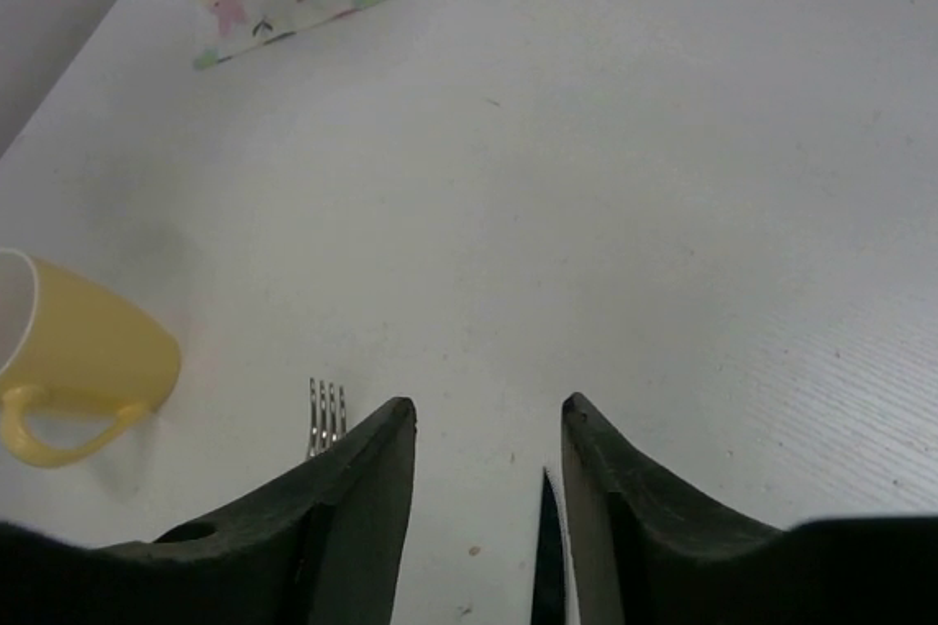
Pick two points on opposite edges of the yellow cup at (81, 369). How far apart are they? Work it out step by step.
Actual span ≈ 9.3 cm
Edges: (81, 278), (81, 458)
Span in the image = 458 - 278 = 180 px
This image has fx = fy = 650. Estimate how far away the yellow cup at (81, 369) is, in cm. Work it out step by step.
Depth = focal length * actual span / span in the image = 650 * 9.3 / 180 = 33.6 cm
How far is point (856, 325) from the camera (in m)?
0.278
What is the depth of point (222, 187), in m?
0.433
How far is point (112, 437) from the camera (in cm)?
35.2
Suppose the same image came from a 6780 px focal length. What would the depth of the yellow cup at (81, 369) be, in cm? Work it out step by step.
Depth = focal length * actual span / span in the image = 6780 * 9.3 / 180 = 350.3 cm
